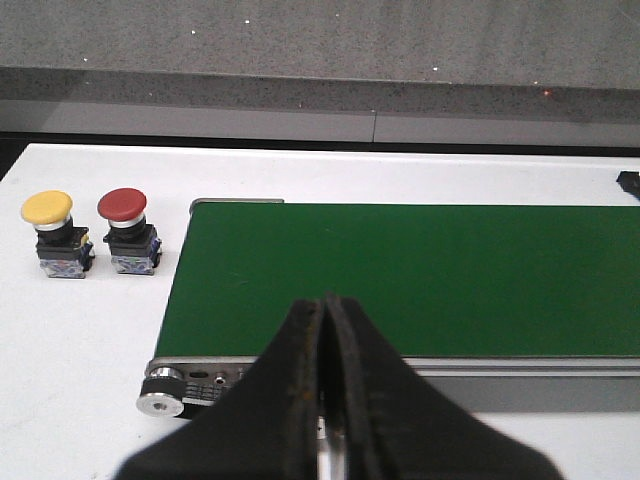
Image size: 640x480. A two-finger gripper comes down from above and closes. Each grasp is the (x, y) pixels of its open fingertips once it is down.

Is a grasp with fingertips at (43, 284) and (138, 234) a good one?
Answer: No

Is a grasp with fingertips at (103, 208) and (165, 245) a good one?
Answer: Yes

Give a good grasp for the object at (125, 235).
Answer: [[92, 239], [165, 219]]

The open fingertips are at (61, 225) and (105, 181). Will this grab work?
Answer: No

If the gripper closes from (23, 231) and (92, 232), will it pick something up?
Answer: Yes

